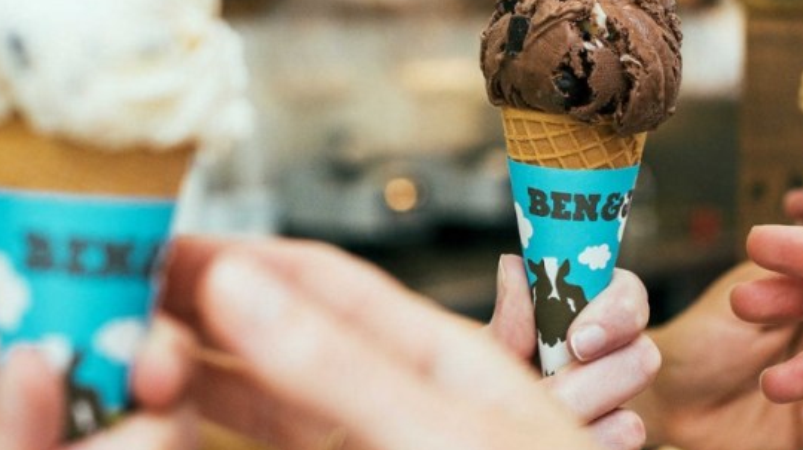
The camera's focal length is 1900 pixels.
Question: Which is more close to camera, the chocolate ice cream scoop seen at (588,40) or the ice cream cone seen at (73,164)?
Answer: The ice cream cone.

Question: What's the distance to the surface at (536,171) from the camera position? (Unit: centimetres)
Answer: Approximately 64.8 centimetres.

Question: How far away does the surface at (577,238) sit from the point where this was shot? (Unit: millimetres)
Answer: Approximately 638 millimetres.

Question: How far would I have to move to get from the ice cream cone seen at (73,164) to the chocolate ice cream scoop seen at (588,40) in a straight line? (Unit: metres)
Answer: Approximately 0.200 metres.

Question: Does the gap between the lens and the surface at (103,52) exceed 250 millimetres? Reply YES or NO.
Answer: YES.

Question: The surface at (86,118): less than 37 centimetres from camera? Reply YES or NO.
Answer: NO.

